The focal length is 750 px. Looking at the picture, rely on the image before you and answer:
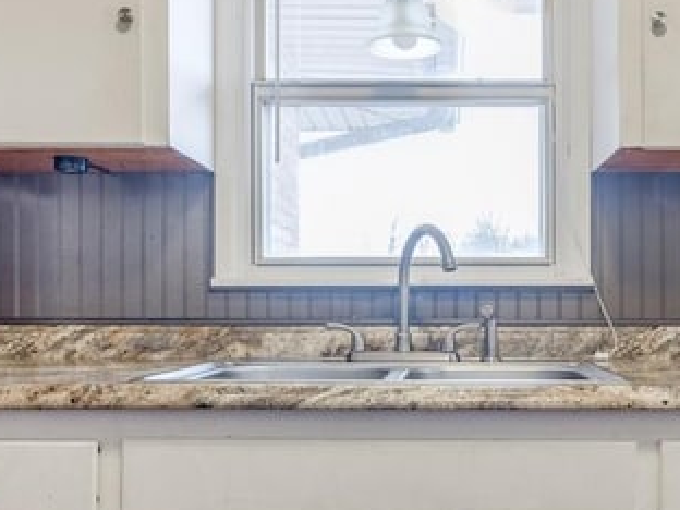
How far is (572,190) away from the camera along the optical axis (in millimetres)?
1776

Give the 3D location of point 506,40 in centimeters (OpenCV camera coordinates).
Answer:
(42, -54, 185)

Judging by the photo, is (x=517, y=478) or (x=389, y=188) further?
(x=389, y=188)

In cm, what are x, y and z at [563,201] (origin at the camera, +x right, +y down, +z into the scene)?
(55, -13, 179)

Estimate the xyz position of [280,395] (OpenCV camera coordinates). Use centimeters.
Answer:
(-9, 23, 121)

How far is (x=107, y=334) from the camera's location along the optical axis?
180 centimetres

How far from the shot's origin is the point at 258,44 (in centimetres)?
190

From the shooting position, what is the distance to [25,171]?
1.83 m

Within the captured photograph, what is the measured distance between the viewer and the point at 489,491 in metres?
1.19

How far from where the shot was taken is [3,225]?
1864mm

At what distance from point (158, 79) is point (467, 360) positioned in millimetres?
909

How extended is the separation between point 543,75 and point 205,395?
3.81 ft

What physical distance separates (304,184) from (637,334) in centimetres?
89

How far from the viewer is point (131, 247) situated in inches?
72.5

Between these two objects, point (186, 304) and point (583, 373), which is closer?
point (583, 373)

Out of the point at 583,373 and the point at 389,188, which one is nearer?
the point at 583,373

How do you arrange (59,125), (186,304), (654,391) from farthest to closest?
(186,304) → (59,125) → (654,391)

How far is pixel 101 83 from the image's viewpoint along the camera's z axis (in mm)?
1530

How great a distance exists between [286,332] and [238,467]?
581mm

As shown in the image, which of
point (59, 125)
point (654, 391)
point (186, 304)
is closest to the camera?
point (654, 391)

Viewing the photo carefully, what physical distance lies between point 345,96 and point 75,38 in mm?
637

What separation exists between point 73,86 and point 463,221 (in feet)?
3.05

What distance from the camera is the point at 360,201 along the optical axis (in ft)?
6.15
